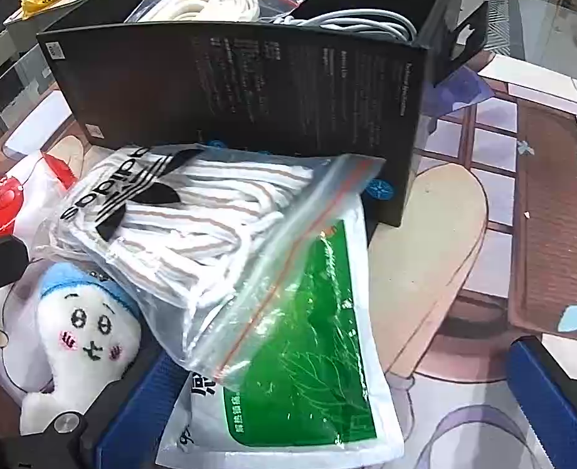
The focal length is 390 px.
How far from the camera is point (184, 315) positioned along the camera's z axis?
0.093 m

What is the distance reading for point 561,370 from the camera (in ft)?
0.248

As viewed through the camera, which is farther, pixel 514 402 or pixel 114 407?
pixel 514 402

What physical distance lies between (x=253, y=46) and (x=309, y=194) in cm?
4.7

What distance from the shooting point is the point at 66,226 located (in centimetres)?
12.1

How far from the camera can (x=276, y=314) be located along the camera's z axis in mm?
101

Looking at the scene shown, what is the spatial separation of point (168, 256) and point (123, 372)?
44 millimetres

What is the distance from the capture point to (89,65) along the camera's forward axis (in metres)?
0.140

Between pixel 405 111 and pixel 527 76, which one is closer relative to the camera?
pixel 405 111

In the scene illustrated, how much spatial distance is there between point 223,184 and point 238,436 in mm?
74

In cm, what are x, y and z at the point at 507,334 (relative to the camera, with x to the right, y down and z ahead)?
(7.2, 3.4, 11.1)

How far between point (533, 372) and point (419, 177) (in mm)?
94

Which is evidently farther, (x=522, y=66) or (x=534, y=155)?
(x=522, y=66)

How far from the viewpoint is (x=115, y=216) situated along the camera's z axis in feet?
0.374

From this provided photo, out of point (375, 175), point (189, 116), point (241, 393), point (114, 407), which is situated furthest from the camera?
point (189, 116)

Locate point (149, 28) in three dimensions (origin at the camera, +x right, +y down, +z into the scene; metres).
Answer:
(-0.050, -0.069, 0.111)

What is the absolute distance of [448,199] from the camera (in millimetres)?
145

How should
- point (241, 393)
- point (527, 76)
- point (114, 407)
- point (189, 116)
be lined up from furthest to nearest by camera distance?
1. point (527, 76)
2. point (189, 116)
3. point (241, 393)
4. point (114, 407)

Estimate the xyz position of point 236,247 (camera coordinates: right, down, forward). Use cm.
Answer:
(-1.4, 0.3, 10.1)

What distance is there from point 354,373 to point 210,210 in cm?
6.0

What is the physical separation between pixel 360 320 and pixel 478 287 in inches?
2.00

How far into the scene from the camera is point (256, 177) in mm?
118

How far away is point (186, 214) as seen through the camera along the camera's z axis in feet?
0.358
